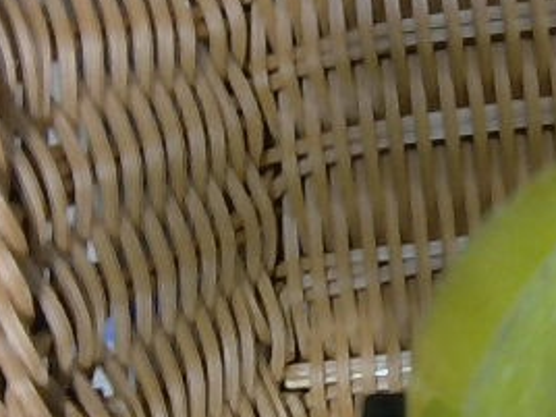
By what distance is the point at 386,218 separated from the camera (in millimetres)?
212

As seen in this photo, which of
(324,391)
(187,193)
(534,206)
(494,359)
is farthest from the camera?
(324,391)

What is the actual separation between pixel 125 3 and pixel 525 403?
113 mm

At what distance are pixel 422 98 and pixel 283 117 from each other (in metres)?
0.030

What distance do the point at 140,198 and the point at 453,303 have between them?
2.83 inches

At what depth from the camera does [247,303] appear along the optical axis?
0.704ft

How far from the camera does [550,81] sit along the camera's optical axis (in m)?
0.200

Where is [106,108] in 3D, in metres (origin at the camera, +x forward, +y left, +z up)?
(0.183, 0.031, 0.018)

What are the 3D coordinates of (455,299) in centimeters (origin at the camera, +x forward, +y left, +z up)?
(14.1, -2.6, -1.4)

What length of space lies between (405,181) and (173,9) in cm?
6.0

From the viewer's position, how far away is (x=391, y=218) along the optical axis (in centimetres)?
21.1

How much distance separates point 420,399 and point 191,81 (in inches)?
3.56

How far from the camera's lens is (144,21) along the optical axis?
0.192 m

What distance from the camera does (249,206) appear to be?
0.695 ft

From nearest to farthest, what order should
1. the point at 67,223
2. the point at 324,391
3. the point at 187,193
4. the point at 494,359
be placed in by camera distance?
the point at 494,359
the point at 67,223
the point at 187,193
the point at 324,391

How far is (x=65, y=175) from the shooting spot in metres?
0.173

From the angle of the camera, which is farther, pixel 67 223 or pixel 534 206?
pixel 67 223

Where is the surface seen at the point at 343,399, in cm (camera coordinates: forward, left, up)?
(22.2, -1.5, -4.4)

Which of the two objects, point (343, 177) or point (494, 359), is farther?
point (343, 177)

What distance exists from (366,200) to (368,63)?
0.097 feet

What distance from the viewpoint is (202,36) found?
0.205 metres

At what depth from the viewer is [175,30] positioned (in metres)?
0.200
